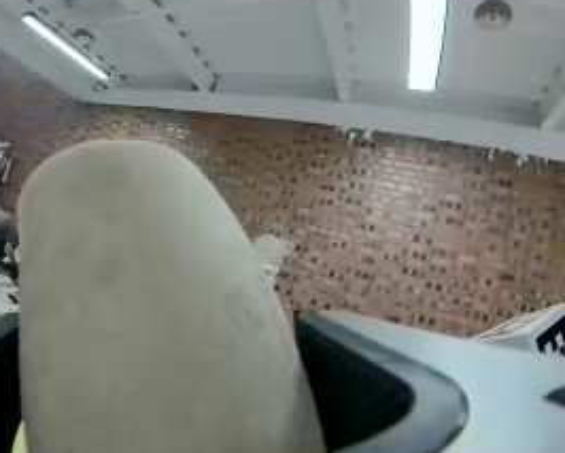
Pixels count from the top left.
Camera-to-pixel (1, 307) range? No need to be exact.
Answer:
approximately 1.8 m
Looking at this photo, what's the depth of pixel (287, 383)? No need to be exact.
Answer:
approximately 0.1 m
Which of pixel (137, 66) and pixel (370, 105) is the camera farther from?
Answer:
pixel (137, 66)
